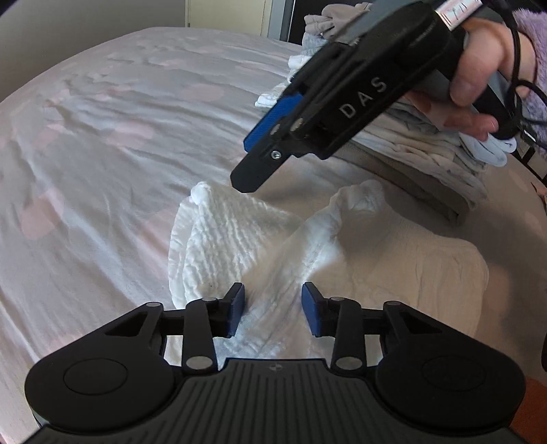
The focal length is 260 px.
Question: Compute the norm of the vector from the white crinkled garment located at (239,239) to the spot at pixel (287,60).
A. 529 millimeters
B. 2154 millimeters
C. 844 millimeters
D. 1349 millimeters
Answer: A. 529 millimeters

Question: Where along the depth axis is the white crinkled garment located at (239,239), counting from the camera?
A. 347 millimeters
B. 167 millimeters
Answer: B. 167 millimeters

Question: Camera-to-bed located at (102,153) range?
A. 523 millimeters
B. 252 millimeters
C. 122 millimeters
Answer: B. 252 millimeters

